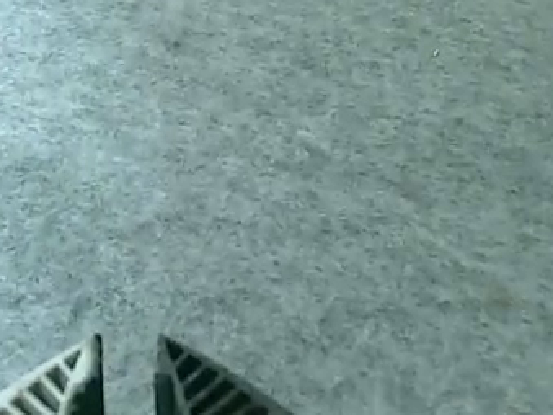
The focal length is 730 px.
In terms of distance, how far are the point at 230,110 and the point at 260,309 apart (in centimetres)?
7.6

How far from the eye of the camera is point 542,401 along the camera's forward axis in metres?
0.196

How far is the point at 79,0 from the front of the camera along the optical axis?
0.276 m

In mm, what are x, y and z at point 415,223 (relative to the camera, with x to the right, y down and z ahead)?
(41, 5, 226)

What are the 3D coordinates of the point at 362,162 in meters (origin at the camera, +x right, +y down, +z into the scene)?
(0.027, -0.014, 0.239)

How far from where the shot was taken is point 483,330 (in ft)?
0.678

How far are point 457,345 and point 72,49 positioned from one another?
0.537 ft

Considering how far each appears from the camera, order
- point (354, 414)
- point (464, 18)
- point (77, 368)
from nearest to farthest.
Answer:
point (77, 368) → point (354, 414) → point (464, 18)

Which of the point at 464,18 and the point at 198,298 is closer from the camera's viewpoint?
the point at 198,298

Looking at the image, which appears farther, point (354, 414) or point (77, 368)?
point (354, 414)

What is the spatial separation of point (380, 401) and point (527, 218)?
7.8 centimetres

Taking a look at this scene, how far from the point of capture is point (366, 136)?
24.6 centimetres

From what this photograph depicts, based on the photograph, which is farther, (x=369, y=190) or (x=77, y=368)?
(x=369, y=190)

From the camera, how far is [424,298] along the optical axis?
0.691 feet

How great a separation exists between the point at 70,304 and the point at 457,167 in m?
0.127

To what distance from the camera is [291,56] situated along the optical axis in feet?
0.872

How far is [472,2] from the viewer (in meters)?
0.291

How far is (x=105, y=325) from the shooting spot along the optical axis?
0.646 feet

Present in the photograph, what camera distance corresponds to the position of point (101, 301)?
201mm

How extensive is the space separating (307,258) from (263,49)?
0.293 ft

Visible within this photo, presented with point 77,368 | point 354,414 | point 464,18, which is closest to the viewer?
point 77,368

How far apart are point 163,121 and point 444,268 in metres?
0.100

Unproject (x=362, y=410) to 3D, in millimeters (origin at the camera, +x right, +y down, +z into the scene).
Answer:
(22, 52, 189)
